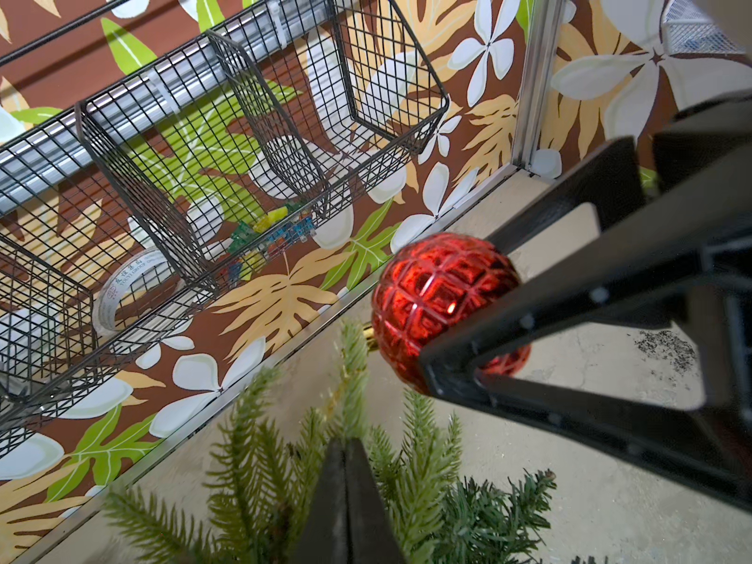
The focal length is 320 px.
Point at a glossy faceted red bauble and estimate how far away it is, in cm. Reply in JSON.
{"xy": [448, 273], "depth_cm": 9.5}
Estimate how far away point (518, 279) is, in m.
0.098
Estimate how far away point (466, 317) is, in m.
0.087
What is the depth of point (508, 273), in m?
0.096
